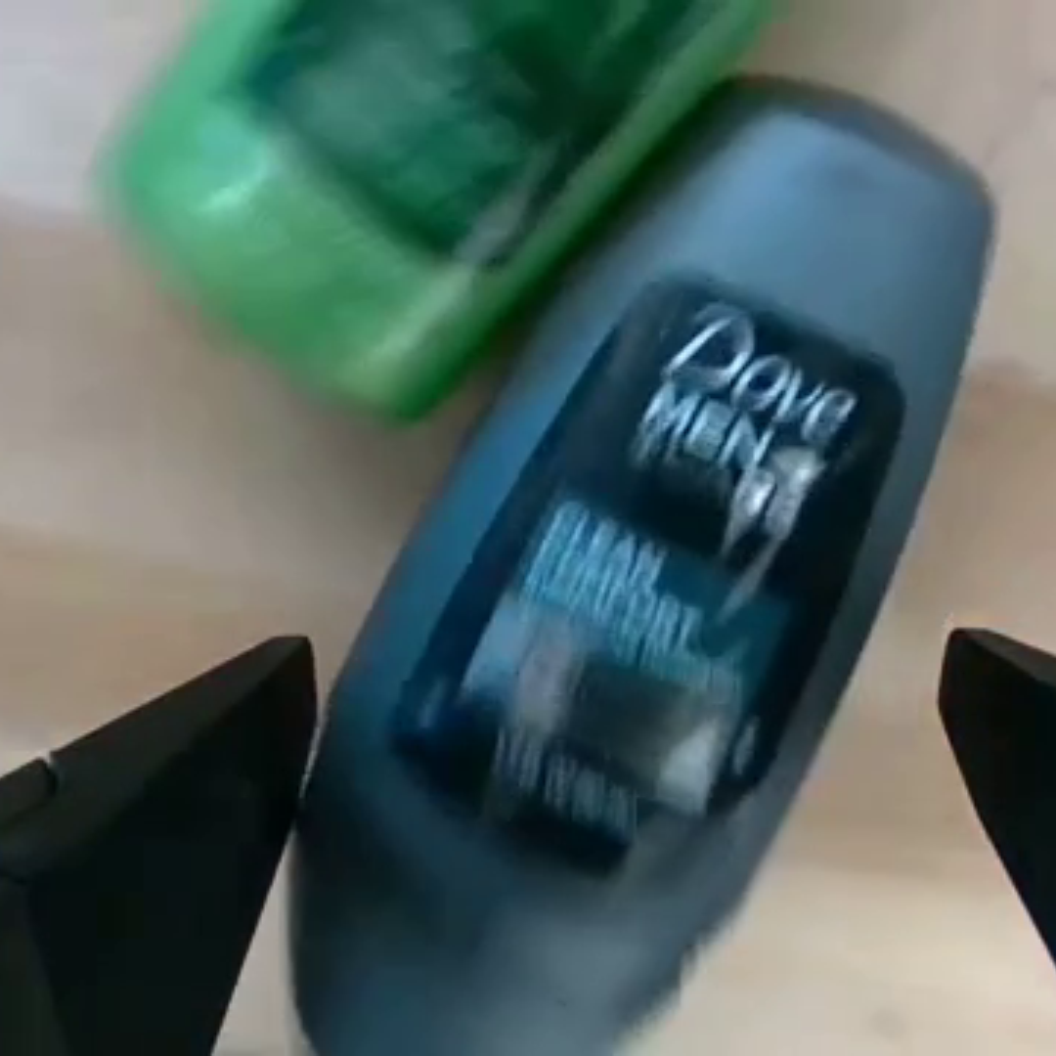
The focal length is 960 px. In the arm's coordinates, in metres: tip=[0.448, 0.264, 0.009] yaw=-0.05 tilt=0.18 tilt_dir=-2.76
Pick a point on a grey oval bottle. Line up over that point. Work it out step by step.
Grey oval bottle: at (638, 588)
Where the gripper would land: (654, 689)
Gap right in the image ≈ 0.000 m
Gap up in the image ≈ 0.027 m
Image right, in the arm's axes = (cos(yaw), sin(yaw)) = (cos(-0.05), sin(-0.05)) = (0.999, -0.050)
Image up, in the arm's axes = (-sin(yaw), cos(yaw)) = (0.050, 0.999)
Move = gap right * image right + gap up * image up = 0.000 * (0.999, -0.050) + 0.027 * (0.050, 0.999) = (0.001, 0.027) m
New position = tip + move = (0.448, 0.264) + (0.001, 0.027) = (0.449, 0.291) m
Length of the move = sqrt(0.001^2 + 0.027^2) = 0.027 m
Lined up before the move (within 0.02 m)? 0.027 >= 0.02, so no
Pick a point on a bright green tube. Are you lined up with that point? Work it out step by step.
Bright green tube: at (409, 148)
Where the gripper would land: (654, 689)
Gap right in the image ≈ -0.019 m
Gap up in the image ≈ 0.058 m
Image right, in the arm's axes = (cos(yaw), sin(yaw)) = (cos(-0.05), sin(-0.05)) = (0.999, -0.050)
Image up, in the arm's axes = (-sin(yaw), cos(yaw)) = (0.050, 0.999)
Move = gap right * image right + gap up * image up = -0.019 * (0.999, -0.050) + 0.058 * (0.050, 0.999) = (-0.016, 0.059) m
New position = tip + move = (0.448, 0.264) + (-0.016, 0.059) = (0.432, 0.323) m
Length of the move = sqrt((-0.016)^2 + 0.059^2) = 0.061 m
Lined up (within 0.02 m)? 0.061 >= 0.02, so no
